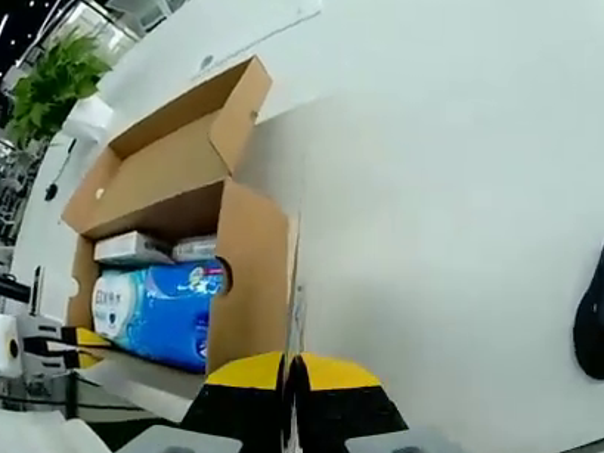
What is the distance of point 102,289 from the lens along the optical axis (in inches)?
13.01

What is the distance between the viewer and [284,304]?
0.839 feet

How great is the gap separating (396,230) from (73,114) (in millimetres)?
848

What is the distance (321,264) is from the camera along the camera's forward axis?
269 mm

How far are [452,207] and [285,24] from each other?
1.362ft

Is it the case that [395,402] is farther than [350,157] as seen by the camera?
No

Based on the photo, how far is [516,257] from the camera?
189mm

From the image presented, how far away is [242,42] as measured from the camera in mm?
493

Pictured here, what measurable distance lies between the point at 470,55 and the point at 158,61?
0.788m

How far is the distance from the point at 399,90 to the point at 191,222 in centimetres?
25.0

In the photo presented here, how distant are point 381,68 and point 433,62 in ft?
0.197

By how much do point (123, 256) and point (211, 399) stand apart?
0.990 ft

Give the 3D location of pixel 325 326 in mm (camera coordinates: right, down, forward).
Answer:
(20, 82, 247)

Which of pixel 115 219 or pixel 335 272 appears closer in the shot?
pixel 335 272

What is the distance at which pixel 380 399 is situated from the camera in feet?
0.263

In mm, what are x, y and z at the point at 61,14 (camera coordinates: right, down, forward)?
(-4474, -4031, 3506)

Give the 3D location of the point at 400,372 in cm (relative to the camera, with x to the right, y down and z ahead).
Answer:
(7.4, 10.8, 20.5)

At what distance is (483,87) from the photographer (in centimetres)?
24.1

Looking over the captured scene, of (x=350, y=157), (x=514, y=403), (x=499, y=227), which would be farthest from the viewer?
(x=350, y=157)

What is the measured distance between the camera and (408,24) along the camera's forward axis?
31.4 cm

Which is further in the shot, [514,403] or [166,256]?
[166,256]

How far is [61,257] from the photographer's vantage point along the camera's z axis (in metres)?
0.617

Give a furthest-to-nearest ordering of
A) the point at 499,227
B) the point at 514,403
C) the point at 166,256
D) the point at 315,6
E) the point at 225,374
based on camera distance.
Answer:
the point at 315,6, the point at 166,256, the point at 499,227, the point at 514,403, the point at 225,374
